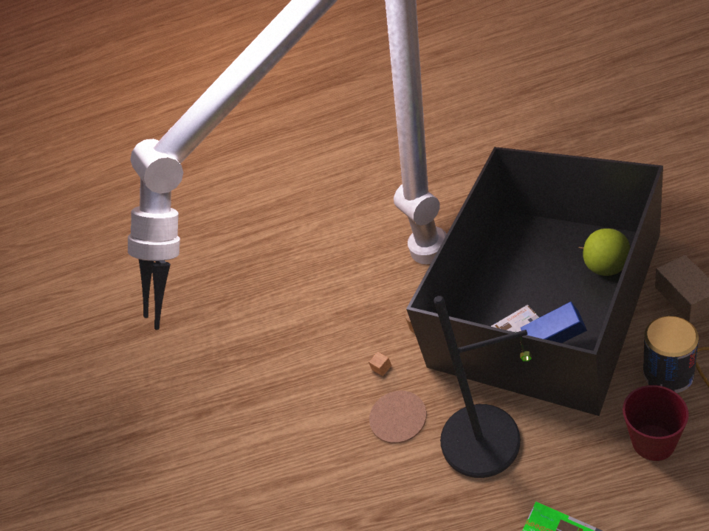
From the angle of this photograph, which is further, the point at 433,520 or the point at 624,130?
the point at 624,130

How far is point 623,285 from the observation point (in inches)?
43.67

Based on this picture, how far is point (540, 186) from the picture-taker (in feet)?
4.550

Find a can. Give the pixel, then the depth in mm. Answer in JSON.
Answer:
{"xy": [670, 353], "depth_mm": 1059}

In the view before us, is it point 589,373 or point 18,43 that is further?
point 18,43

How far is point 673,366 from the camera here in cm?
107.4

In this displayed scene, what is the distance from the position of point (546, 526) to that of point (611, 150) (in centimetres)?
82.7

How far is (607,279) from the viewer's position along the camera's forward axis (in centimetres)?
130.5

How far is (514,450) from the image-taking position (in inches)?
44.35

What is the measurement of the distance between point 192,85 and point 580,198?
1.289 metres

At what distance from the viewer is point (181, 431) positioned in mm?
1340

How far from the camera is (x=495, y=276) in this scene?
1379mm

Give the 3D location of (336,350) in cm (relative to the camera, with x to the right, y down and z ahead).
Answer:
(-3.4, 16.0, 136.7)

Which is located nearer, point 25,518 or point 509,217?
point 25,518

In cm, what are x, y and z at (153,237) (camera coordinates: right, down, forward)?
(-30.8, -4.4, 111.9)

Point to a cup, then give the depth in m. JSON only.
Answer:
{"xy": [655, 420], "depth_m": 1.096}

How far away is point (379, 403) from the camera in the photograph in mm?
1260

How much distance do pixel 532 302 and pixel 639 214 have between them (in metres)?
0.252

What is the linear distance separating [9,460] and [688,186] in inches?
55.47
